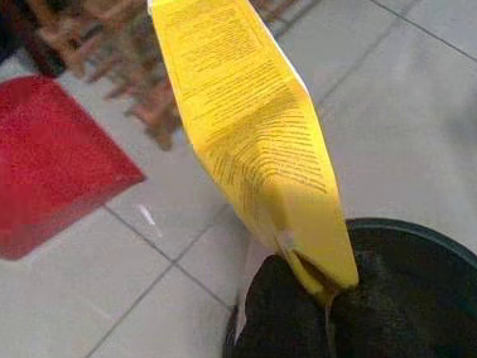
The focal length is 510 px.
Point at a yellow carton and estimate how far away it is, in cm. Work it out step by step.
Position in the image: (242, 117)
Opposite edges: (197, 157), (311, 100)
Apparent size = sqrt((311 - 197)^2 + (157 - 100)^2) = 127 px
True size ≈ 3.2 cm
Depth = focal length * true size / apparent size = 510 * 3.2 / 127 = 12.9 cm
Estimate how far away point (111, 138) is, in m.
0.778
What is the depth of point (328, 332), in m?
0.077
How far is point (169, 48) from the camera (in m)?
0.162
